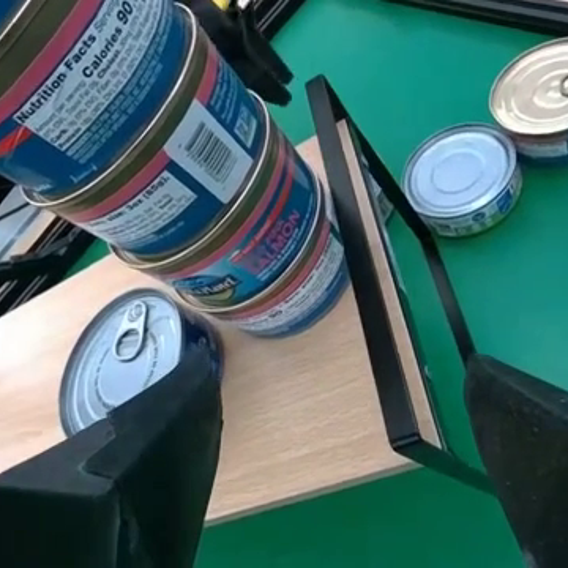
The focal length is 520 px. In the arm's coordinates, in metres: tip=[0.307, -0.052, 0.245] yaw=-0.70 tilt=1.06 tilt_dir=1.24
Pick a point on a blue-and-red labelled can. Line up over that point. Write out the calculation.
Blue-and-red labelled can: at (160, 198)
Going straight down, the gripper lands at: (553, 533)
Gap right in the image ≈ -0.055 m
Gap up in the image ≈ 0.069 m
Image right, in the arm's axes = (cos(yaw), sin(yaw)) = (cos(-0.70), sin(-0.70)) = (0.765, -0.644)
Image up, in the arm's axes = (-sin(yaw), cos(yaw)) = (0.644, 0.765)
Move = gap right × image right + gap up × image up = -0.055 × (0.765, -0.644) + 0.069 × (0.644, 0.765) = (0.002, 0.088) m
Target = tip + move = (0.307, -0.052) + (0.002, 0.088) = (0.309, 0.036) m
Length of the move = √(0.002² + 0.088²) = 0.088 m
Lined up to begin with (within 0.02 m)? 0.088 ≥ 0.02, so no
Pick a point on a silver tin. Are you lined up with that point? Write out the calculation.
Silver tin: at (461, 171)
Going straight down, the gripper lands at: (553, 533)
Gap right in the image ≈ 0.004 m
Gap up in the image ≈ 0.242 m
Image right, in the arm's axes = (cos(yaw), sin(yaw)) = (cos(-0.70), sin(-0.70)) = (0.765, -0.644)
Image up, in the arm's axes = (-sin(yaw), cos(yaw)) = (0.644, 0.765)
Move = gap right × image right + gap up × image up = 0.004 × (0.765, -0.644) + 0.242 × (0.644, 0.765) = (0.159, 0.183) m
Target = tip + move = (0.307, -0.052) + (0.159, 0.183) = (0.466, 0.131) m
Length of the move = √(0.159² + 0.183²) = 0.242 m
Lined up (within 0.02 m)? 0.242 ≥ 0.02, so no
